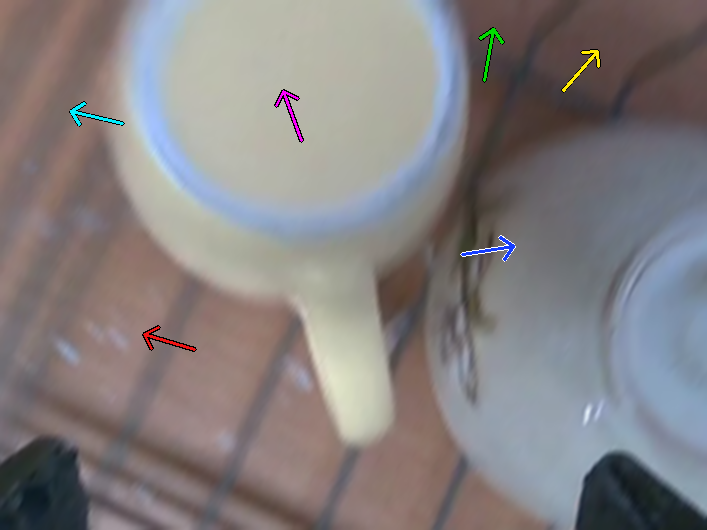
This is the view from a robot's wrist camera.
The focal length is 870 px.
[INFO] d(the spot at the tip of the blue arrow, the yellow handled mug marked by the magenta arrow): 8.7 centimeters
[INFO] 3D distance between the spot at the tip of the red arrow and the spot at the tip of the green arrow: 14.3 centimeters
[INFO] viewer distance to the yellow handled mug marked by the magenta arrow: 14.4 centimeters
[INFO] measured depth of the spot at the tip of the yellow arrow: 27.1 centimeters
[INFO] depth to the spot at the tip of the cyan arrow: 26.0 centimeters
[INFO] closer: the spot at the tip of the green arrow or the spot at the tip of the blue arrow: the spot at the tip of the blue arrow
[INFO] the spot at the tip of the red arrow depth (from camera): 26.3 centimeters
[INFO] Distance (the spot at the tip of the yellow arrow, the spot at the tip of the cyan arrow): 16.5 centimeters
